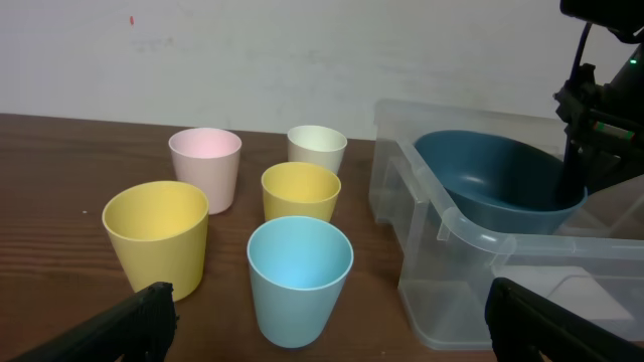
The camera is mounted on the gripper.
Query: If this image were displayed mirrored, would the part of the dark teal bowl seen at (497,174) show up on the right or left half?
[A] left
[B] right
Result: [A]
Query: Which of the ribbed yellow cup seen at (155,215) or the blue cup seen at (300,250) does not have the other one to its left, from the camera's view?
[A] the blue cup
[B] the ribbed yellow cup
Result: [B]
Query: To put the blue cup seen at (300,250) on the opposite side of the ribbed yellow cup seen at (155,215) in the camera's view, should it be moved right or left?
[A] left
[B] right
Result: [A]
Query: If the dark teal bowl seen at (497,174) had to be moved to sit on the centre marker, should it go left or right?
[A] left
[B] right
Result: [A]
